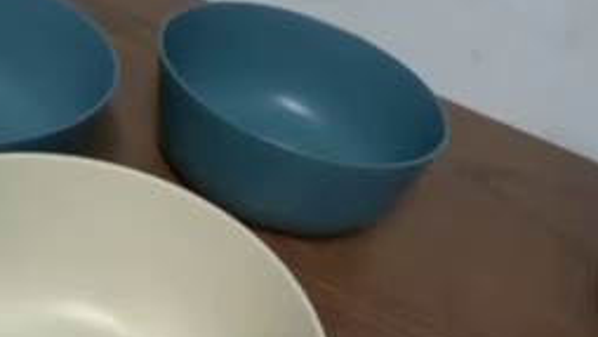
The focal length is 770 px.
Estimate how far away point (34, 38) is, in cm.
41.0
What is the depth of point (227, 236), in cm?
29.1
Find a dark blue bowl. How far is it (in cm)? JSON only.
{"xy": [302, 123], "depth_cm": 50.0}
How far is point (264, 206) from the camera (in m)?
0.385
